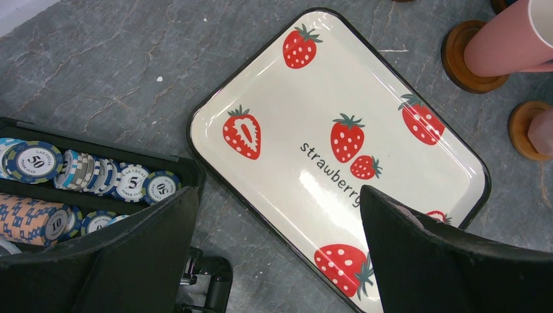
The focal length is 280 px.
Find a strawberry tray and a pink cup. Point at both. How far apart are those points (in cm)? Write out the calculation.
Strawberry tray: pixel (315, 126), depth ≈ 36.8 cm
Pink cup: pixel (509, 48), depth ≈ 33.8 cm
Difference in the image plane ≈ 24.9 cm
Depth difference = 36.8 − 33.8 = 3.0 cm
Total distance = √(difference in the image plane² + depth difference²) = √(24.9² + 3.0²) = 25.1 cm
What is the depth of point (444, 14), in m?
0.42
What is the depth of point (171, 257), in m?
0.11
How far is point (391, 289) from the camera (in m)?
0.11
